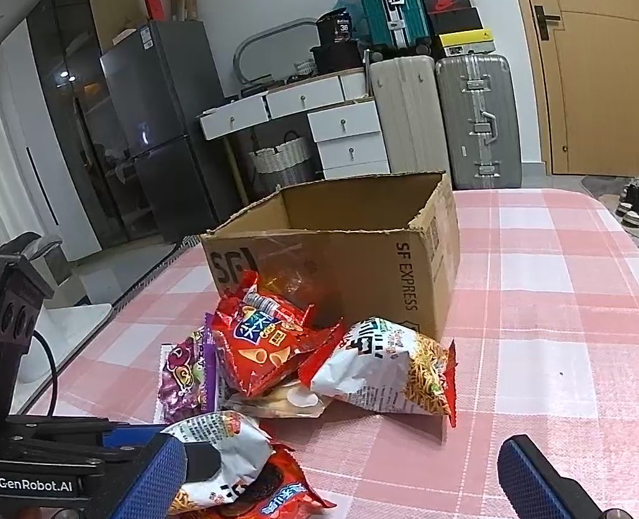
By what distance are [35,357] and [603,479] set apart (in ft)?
3.218

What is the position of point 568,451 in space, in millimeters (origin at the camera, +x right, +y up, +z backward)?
(147, -106, -168)

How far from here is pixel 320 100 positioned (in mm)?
1976

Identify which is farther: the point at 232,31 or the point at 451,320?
the point at 232,31

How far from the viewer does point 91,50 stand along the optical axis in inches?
88.63

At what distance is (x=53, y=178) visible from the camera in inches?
110.98

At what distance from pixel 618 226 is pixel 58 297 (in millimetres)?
1784

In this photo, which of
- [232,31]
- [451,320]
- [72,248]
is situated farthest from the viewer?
[72,248]

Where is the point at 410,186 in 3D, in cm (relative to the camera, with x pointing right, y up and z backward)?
(9.1, 7.7, -38.0)

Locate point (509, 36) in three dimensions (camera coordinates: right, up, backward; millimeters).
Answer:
(1163, 1516, -1950)

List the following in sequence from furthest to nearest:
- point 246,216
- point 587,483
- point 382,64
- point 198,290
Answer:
point 382,64 > point 198,290 > point 246,216 > point 587,483

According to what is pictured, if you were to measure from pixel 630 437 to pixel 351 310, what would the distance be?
219 mm

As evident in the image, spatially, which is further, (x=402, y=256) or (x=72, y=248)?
(x=72, y=248)

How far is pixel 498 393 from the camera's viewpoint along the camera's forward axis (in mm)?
227

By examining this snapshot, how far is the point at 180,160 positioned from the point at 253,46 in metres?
0.917

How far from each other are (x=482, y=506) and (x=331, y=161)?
212.1 centimetres

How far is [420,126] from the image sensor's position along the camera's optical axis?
192.1cm

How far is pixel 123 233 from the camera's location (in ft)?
9.859

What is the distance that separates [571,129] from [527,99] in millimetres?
378

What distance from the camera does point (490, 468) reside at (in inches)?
7.00

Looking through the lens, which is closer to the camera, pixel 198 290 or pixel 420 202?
pixel 420 202

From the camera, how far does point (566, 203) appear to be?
49.5 centimetres

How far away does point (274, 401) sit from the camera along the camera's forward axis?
0.736 ft
